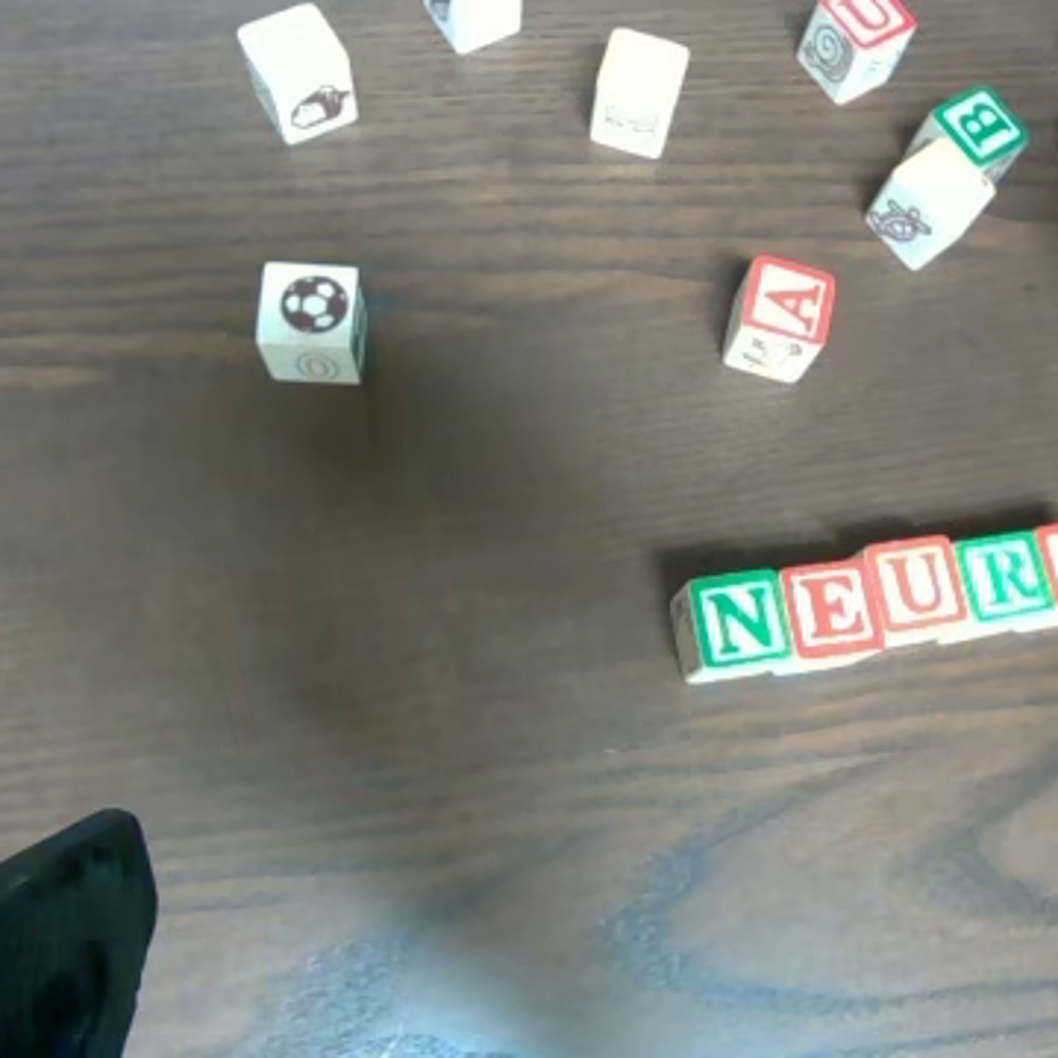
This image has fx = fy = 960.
Prompt: Which way would a fan aimed from the cube @ (312, 310) at the green block @ (1003, 577) push the air, right or left as seen by the camera?
Response: right

Prompt: If the gripper were lined up over the green block @ (1003, 577) but meant to reach the cube @ (312, 310), which way should it shift in the image, right or left?
Response: left

